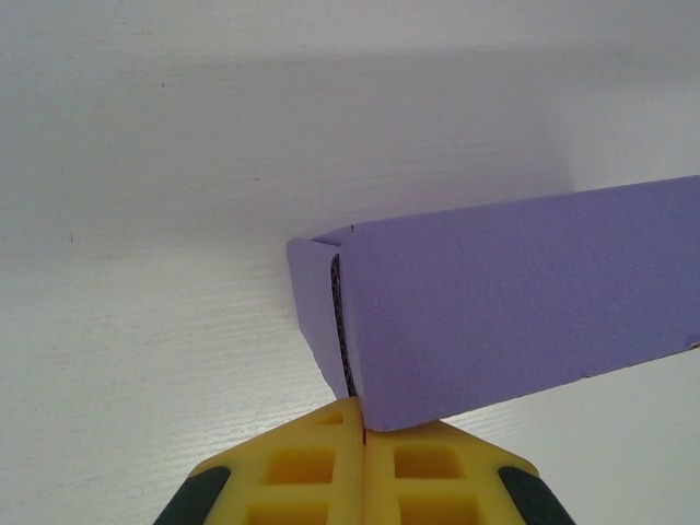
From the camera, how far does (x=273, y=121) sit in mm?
181

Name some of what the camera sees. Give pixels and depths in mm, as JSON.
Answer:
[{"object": "paper box", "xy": [514, 305], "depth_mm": 84}, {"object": "counter", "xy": [164, 164], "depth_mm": 171}]

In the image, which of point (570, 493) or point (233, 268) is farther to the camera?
point (570, 493)

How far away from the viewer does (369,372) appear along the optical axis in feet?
0.241

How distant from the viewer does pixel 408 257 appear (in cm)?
8.1

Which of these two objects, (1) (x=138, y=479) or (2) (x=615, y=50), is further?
(2) (x=615, y=50)

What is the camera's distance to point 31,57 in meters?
0.157

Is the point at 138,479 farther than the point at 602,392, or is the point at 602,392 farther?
the point at 602,392

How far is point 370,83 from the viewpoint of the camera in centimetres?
19.1

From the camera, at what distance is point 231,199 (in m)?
0.178

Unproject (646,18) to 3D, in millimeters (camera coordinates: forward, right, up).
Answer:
(227, 161, 131)

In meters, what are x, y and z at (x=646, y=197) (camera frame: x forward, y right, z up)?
(0.102, 0.072, 0.016)

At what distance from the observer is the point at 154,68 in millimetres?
168

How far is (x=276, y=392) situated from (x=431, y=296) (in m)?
0.123

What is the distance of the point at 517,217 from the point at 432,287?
0.026 meters

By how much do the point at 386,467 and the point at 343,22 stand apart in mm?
183

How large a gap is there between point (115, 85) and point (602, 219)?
17.3 cm

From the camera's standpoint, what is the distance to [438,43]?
19.8 cm
